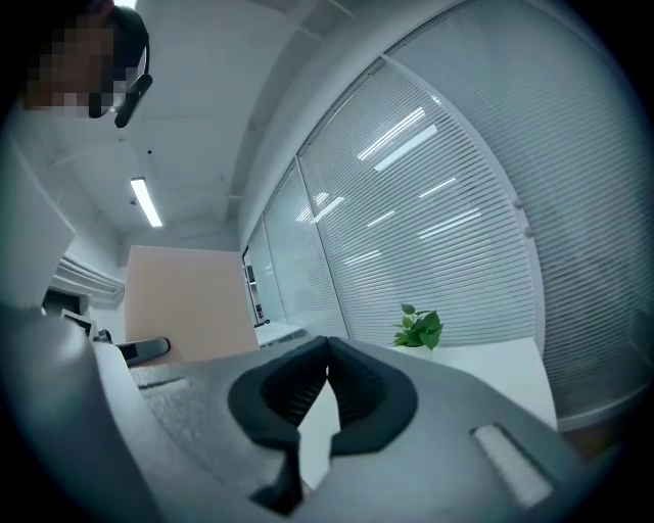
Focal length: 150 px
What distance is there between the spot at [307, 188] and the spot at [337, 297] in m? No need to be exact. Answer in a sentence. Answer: The spot at [307, 188] and the spot at [337, 297] are 1.0 m apart.
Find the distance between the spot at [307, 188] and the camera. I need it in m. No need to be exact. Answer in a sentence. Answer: The spot at [307, 188] lies at roughly 1.3 m from the camera.
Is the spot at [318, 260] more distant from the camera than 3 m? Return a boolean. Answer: false
